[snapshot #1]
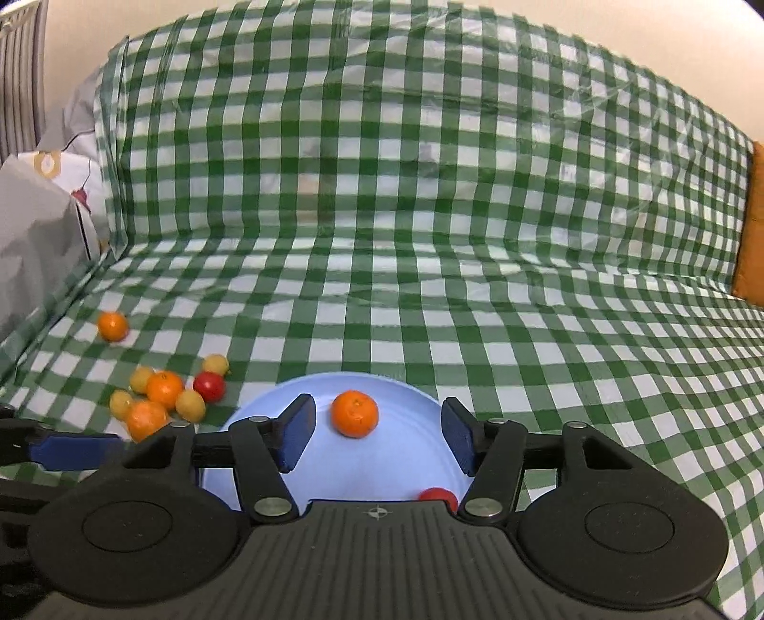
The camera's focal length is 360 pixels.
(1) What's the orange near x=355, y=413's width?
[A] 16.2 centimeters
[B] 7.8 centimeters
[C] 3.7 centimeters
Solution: C
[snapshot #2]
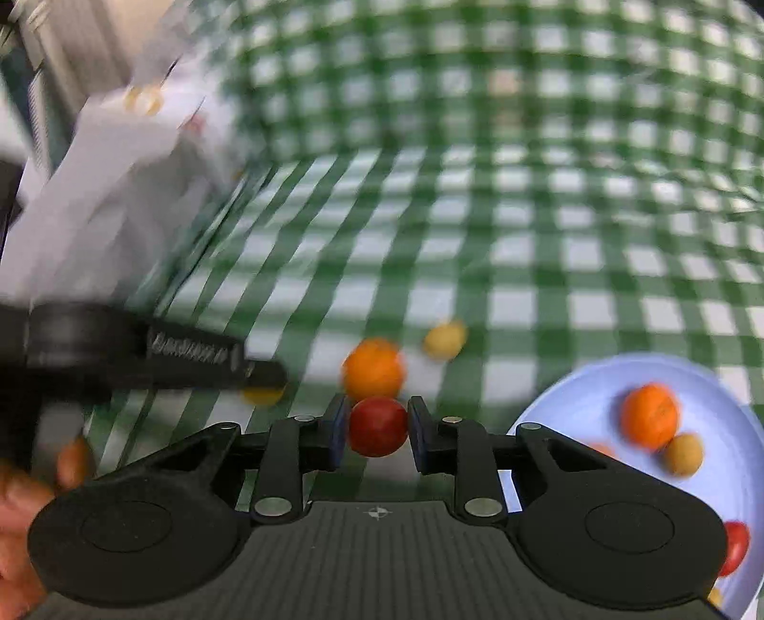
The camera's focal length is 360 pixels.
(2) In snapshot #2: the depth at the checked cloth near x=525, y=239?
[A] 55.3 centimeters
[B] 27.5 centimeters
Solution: B
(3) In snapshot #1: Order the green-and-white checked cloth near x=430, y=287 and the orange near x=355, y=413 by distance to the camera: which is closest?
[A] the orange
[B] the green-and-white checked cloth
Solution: A
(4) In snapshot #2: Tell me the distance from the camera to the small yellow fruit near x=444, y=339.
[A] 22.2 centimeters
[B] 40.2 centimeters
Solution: A
